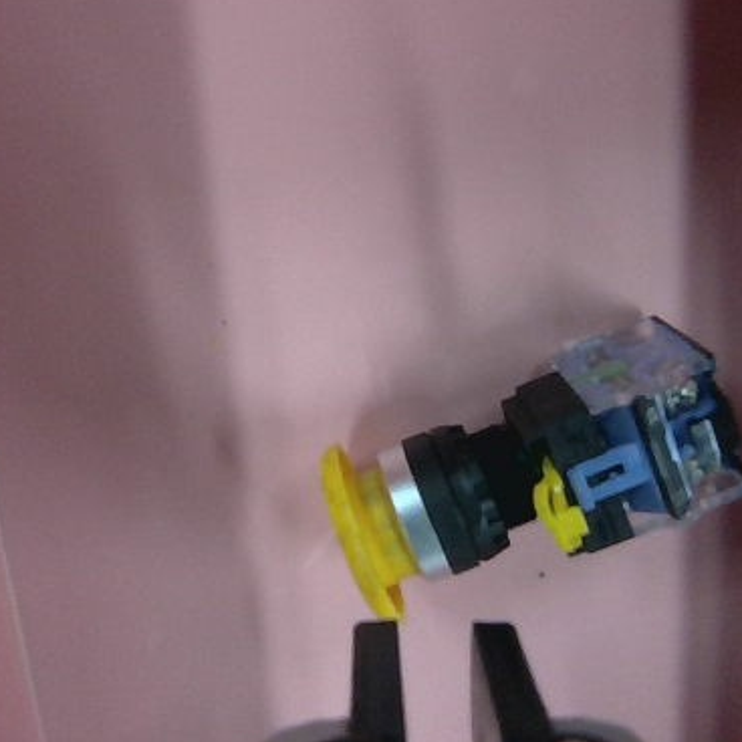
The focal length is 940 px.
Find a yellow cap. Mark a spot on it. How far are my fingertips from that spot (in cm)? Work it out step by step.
Where the fingertips would meet: pixel (434, 683), depth ≈ 16.0 cm
Yellow cap: pixel (363, 513), depth ≈ 18.1 cm
Forward = object depth - fingertip depth = 18.1 - 16.0 = 2.1 cm
Right of the fingertips ≈ -1.2 cm
Down from the fingertips ≈ -2.5 cm
Total distance = √(forward² + right² + down²) = √(2.1² + (-1.2)² + (-2.5)²) = 3.5 cm
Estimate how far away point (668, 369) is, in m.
0.171
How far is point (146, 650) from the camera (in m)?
0.222
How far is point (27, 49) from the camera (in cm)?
18.5
